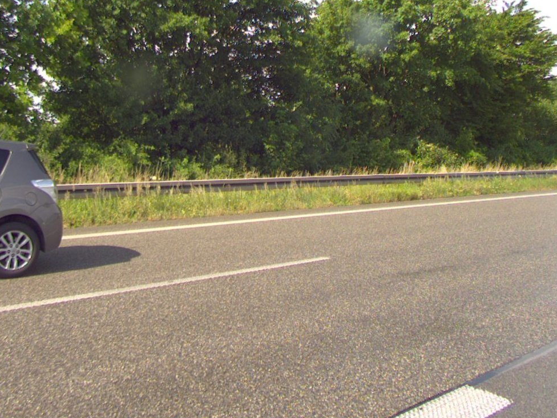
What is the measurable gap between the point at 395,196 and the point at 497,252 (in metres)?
9.21

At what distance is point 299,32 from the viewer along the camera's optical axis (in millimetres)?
18013

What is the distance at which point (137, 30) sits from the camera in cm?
1698

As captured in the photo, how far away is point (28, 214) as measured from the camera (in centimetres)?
663

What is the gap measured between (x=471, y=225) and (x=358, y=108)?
1272 centimetres

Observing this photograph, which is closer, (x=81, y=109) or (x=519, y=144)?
(x=81, y=109)

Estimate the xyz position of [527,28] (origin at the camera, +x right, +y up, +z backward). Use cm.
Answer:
(1255, 887, -3021)

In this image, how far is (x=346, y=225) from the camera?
1150 centimetres

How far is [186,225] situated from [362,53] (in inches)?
580

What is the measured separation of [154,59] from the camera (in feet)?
55.5

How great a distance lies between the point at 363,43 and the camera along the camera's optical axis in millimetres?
22583

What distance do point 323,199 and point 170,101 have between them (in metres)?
5.66

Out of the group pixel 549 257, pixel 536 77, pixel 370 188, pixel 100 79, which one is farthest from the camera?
pixel 536 77

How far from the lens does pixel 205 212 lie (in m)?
13.2

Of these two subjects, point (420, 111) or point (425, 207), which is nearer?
point (425, 207)

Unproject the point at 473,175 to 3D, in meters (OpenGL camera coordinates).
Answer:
(7.28, 1.29, -22.74)

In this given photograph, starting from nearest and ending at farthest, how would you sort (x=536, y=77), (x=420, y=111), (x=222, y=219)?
1. (x=222, y=219)
2. (x=420, y=111)
3. (x=536, y=77)

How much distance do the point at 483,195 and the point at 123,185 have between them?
1291 centimetres

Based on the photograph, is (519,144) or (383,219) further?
(519,144)

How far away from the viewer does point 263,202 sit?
47.3 feet

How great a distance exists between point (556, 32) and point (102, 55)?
2414 centimetres

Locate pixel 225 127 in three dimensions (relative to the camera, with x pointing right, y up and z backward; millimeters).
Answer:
(-1815, 2673, -19256)

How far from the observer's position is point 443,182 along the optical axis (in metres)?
20.4
